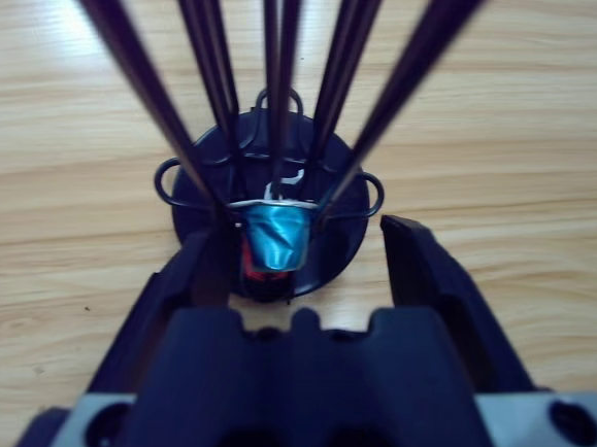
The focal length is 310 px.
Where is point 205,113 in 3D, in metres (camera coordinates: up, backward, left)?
(0.066, -0.190, 0.056)

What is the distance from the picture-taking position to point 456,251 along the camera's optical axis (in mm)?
188

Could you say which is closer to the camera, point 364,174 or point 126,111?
point 364,174

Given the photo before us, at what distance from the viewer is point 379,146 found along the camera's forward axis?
199 mm

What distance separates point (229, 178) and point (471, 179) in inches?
6.10

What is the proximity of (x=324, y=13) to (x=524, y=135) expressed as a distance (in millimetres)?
162

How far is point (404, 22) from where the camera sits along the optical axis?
0.22 m

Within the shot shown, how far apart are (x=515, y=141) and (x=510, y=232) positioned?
6.5cm

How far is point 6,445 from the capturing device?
5.66 inches

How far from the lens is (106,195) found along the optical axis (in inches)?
6.89

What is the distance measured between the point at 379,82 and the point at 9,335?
0.26 m

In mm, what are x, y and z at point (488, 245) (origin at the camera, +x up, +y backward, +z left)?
(-14, -191, -120)

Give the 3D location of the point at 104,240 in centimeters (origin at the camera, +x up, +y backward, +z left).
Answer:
(-0.9, -17.0, 10.6)

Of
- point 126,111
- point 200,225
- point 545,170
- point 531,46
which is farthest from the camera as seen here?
point 531,46

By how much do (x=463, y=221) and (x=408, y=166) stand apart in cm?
5.0

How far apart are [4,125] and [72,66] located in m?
0.05

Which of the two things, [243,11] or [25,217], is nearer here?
[25,217]

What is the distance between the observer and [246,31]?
204 millimetres

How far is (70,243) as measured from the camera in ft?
0.55

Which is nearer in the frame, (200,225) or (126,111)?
(200,225)

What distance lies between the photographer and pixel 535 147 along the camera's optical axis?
0.21m

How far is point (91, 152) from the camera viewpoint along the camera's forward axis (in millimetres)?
179

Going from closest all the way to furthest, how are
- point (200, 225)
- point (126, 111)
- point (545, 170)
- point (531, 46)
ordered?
point (200, 225) → point (126, 111) → point (545, 170) → point (531, 46)
